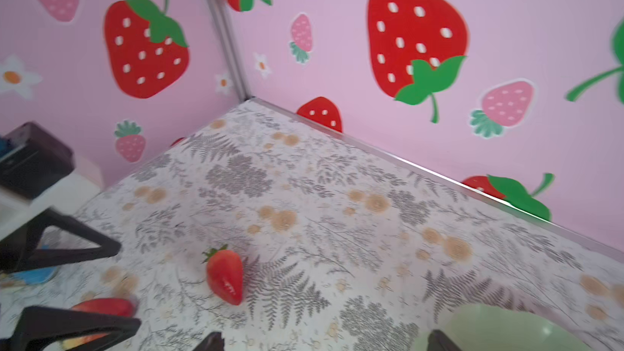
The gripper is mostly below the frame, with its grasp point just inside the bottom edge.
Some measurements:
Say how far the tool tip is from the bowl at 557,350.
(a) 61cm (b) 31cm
(b)
